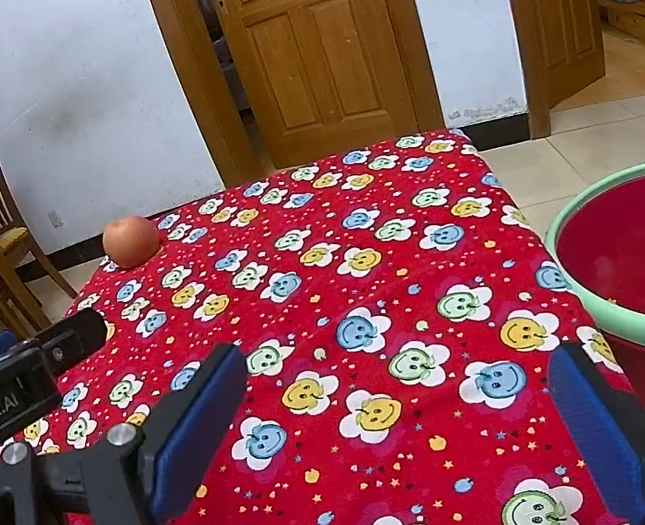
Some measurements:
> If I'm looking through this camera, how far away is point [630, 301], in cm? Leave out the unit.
43.2
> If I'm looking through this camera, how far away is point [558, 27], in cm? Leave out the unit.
159.9
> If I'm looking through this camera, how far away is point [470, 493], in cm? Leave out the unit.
18.0
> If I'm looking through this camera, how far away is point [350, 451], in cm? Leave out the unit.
22.6
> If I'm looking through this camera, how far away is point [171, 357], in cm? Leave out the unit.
35.3
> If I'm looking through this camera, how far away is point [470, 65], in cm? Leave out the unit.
142.8
